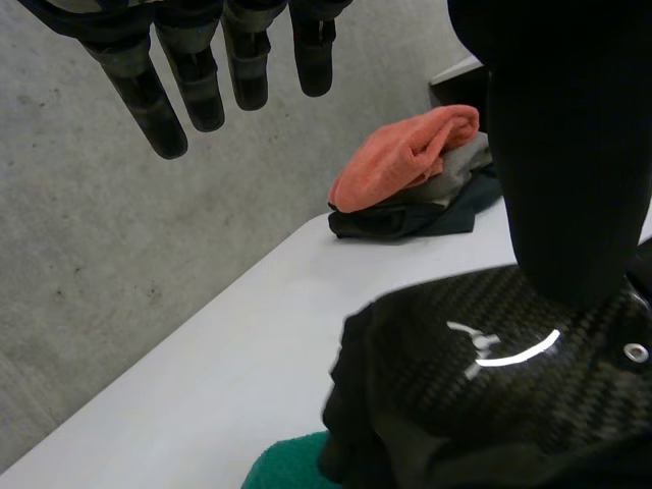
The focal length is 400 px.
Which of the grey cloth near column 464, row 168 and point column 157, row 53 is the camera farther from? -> point column 157, row 53
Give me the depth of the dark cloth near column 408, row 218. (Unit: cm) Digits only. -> 58.3
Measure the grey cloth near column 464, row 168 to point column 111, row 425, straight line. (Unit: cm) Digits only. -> 57.5
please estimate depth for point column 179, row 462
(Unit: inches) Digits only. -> 14.5
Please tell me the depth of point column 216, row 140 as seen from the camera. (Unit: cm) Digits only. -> 78.9
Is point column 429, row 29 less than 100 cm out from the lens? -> No.
